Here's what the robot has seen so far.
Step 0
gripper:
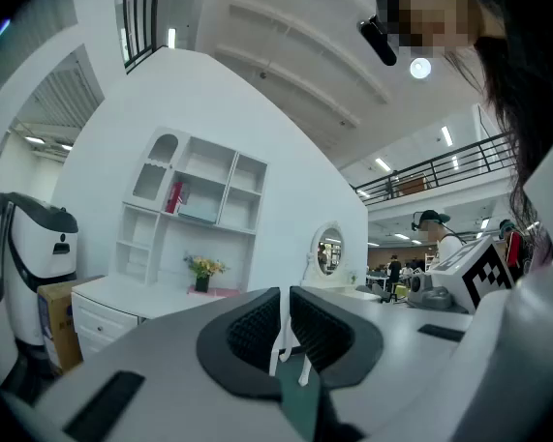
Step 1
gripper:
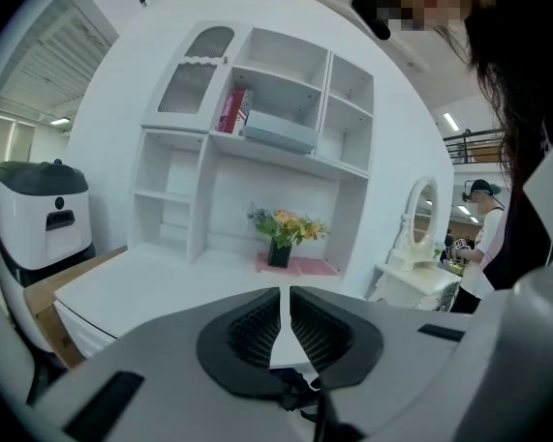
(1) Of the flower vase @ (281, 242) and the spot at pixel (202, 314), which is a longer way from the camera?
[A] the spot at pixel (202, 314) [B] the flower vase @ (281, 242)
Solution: B
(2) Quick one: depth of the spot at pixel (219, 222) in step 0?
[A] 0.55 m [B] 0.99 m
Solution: B
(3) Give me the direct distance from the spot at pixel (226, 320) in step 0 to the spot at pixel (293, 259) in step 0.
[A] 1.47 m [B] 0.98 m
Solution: A
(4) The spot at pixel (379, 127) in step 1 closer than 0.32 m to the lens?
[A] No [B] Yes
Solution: A
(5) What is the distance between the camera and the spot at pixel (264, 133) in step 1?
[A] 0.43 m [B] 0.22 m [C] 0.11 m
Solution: A
